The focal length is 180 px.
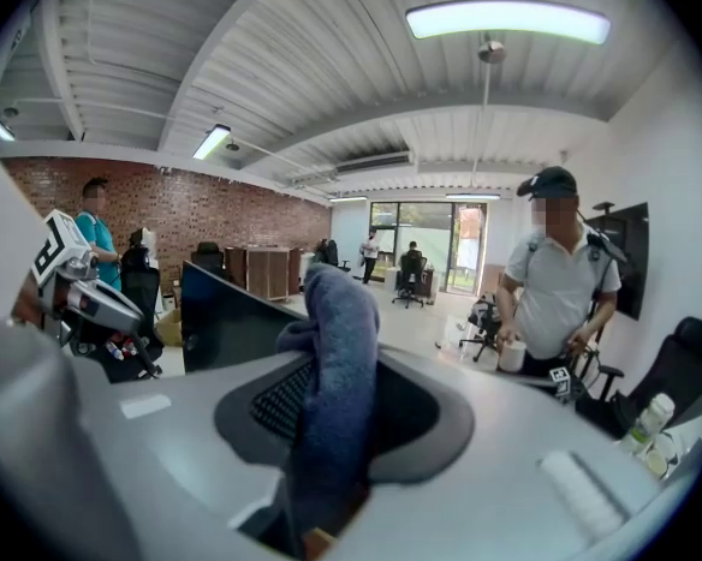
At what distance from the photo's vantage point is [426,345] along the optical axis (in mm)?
2166

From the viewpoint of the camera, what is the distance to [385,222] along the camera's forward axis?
528.7 cm

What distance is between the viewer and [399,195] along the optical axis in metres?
4.610

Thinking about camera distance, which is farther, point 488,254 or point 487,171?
point 488,254

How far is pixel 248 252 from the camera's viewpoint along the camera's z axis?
2.523 m

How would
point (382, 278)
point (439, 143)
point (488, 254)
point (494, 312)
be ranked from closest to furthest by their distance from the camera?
point (494, 312)
point (439, 143)
point (488, 254)
point (382, 278)

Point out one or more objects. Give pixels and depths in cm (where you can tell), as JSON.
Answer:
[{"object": "monitor", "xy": [225, 318], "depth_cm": 22.1}, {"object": "cloth", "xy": [338, 359]}]

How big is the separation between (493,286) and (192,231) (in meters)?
6.553

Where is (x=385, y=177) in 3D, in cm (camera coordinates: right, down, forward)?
(66.7, -196.3, 309.0)

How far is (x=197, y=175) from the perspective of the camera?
2.365 m

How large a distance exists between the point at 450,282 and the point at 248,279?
482.9 centimetres

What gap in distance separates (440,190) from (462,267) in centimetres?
212.9

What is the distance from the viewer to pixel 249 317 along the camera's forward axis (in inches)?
7.53

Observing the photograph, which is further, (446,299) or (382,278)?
(382,278)

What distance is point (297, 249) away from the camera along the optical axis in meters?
3.125

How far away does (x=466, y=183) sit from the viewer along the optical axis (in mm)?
3481

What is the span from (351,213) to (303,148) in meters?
3.010

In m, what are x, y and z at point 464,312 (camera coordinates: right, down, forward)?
(2.240, 0.671, 3.250)
